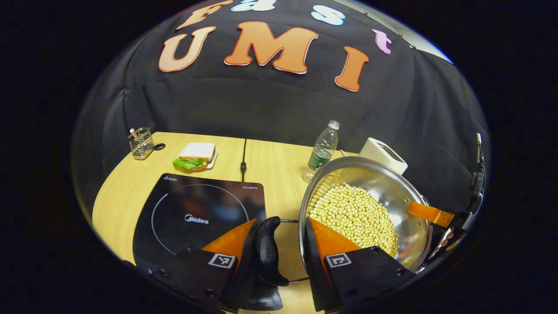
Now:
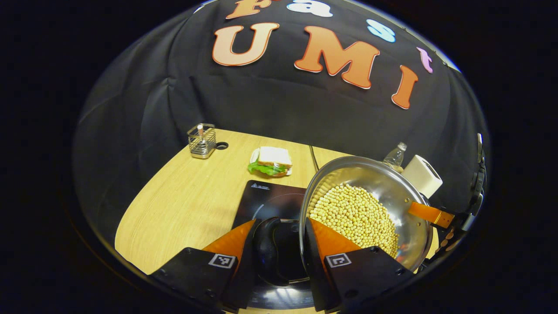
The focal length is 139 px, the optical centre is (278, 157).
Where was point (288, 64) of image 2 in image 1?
[220, 61]
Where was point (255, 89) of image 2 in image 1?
[191, 89]
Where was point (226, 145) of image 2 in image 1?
[163, 145]
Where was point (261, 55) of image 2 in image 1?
[196, 58]
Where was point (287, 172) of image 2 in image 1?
[208, 165]
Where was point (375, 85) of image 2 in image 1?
[313, 69]
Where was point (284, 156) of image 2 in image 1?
[207, 150]
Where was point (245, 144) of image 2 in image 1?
[180, 143]
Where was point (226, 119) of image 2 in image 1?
[172, 122]
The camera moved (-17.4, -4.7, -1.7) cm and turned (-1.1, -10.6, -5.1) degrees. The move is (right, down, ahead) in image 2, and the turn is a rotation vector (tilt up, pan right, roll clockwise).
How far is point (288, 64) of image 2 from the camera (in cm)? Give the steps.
In image 1: (220, 61)
Lens distortion: too large to triangulate
Depth by eye ≈ 46.1 cm
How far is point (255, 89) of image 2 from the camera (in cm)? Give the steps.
In image 1: (191, 89)
Lens distortion: too large to triangulate
Depth by eye ≈ 55.1 cm
